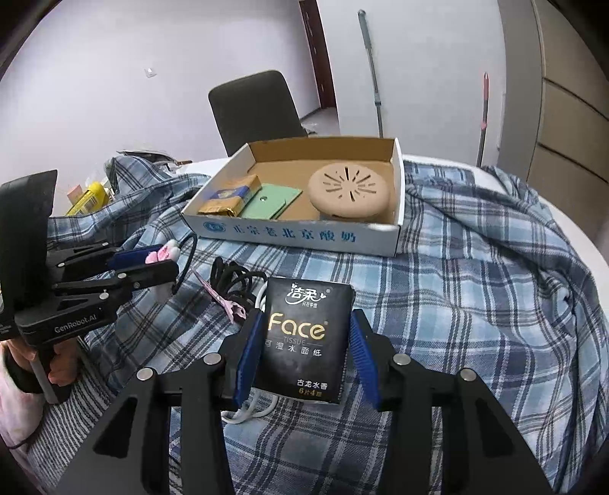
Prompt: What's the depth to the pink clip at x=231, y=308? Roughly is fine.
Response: 17 centimetres

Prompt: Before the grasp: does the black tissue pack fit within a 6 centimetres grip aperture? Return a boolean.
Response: True

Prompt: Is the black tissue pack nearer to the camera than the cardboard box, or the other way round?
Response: The black tissue pack

